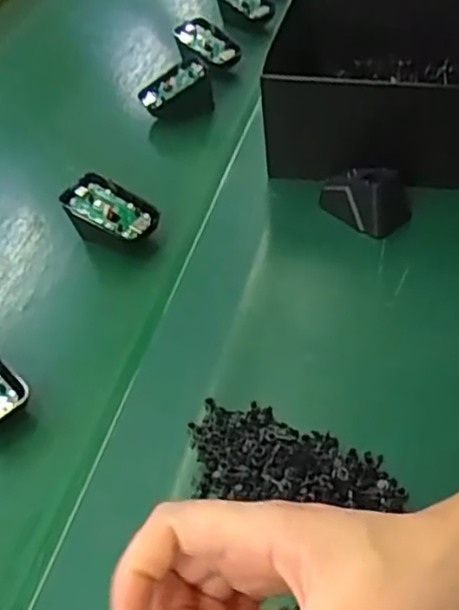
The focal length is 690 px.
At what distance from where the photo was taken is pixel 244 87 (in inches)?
28.99

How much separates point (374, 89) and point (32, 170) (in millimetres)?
1003

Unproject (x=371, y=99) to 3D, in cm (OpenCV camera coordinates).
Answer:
(10.8, -15.2, 52.7)

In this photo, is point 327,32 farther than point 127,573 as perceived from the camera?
Yes

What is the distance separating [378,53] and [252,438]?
424 millimetres

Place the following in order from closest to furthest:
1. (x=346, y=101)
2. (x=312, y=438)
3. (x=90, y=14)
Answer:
(x=312, y=438), (x=346, y=101), (x=90, y=14)

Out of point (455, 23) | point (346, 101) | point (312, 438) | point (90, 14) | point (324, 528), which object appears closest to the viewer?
point (324, 528)

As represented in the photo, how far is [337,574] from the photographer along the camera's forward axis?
0.715ft

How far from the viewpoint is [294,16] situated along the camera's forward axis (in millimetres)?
651

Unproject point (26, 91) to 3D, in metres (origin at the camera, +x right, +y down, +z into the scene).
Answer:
(-0.341, -0.360, 1.289)

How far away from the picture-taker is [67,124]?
1.371 m

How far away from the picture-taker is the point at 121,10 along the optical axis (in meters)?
1.292

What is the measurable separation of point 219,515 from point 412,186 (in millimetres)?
401

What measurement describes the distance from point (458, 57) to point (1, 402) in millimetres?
492

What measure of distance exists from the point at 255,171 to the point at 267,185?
1.5cm

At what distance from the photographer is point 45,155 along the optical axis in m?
1.393

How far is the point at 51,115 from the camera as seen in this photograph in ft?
4.414

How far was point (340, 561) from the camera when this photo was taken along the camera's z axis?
0.219 meters

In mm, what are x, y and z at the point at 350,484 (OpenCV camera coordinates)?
(66, 99, 362)

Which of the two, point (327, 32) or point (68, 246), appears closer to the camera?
point (68, 246)

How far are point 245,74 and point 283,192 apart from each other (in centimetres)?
22.5

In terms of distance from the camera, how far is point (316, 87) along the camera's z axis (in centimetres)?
52.4

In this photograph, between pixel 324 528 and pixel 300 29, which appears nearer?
pixel 324 528
